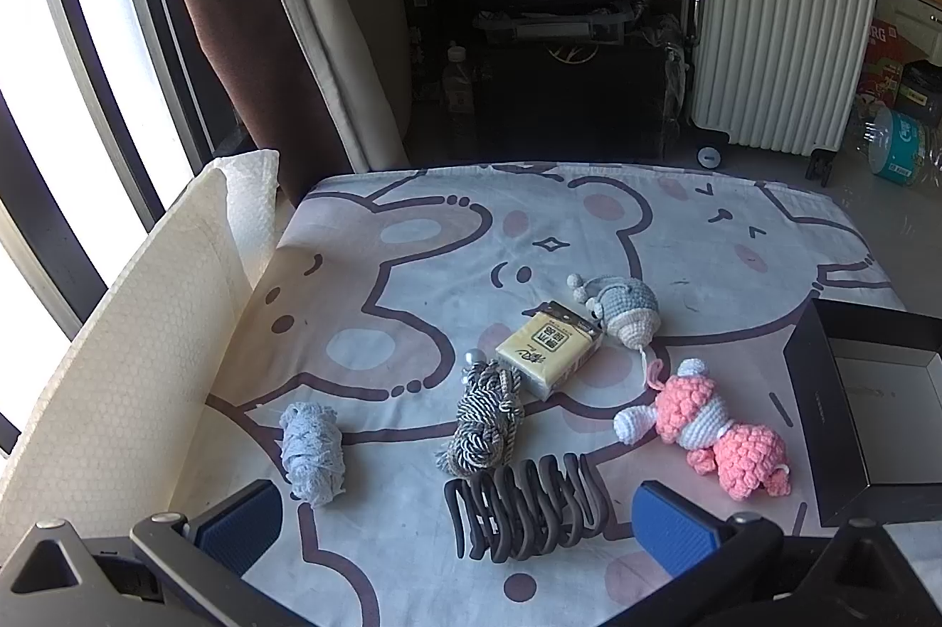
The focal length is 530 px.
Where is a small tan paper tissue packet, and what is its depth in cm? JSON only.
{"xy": [555, 341], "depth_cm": 41.8}
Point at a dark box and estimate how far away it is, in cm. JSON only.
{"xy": [891, 389], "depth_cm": 38.0}
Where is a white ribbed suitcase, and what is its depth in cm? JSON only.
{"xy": [780, 4], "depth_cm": 64.1}
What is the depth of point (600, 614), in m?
0.307
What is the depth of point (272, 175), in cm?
49.9
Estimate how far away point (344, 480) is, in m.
0.378
